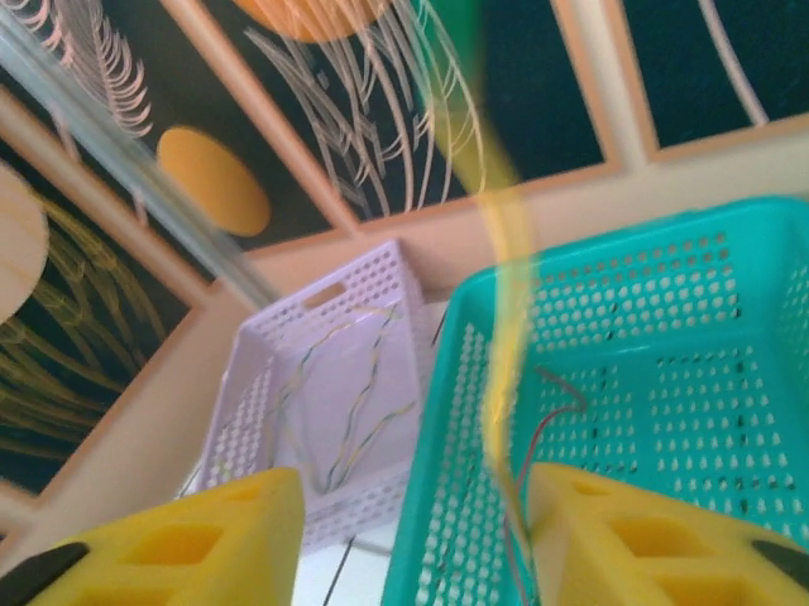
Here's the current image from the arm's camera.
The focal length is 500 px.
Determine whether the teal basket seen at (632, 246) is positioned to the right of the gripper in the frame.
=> Yes
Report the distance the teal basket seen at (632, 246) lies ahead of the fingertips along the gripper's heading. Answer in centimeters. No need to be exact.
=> 30 cm
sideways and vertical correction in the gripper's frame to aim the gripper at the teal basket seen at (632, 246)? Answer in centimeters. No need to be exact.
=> 17 cm to the right / 6 cm down
